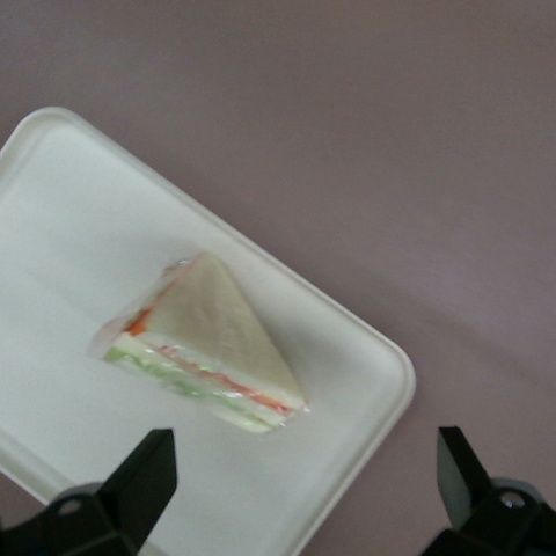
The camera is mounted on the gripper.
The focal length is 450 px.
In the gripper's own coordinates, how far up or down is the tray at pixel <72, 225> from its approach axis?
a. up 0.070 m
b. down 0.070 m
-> a.
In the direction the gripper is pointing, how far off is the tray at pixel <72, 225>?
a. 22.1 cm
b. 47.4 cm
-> a.
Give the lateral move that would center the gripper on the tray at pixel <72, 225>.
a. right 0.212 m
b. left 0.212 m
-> b.
